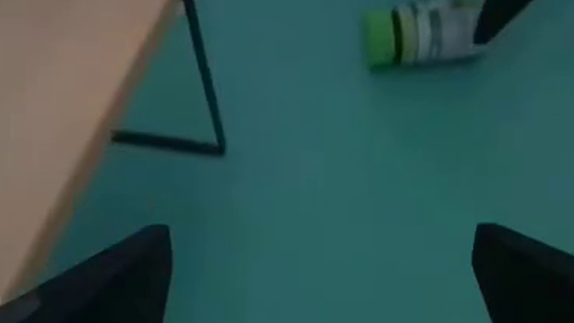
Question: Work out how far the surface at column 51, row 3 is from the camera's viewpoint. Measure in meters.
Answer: Approximately 0.255 m.

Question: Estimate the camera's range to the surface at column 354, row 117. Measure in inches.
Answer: Estimated at 15.2 in.

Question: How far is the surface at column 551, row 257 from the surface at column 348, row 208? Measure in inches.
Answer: About 10.1 in, straight-line.

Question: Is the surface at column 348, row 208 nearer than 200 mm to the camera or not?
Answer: No

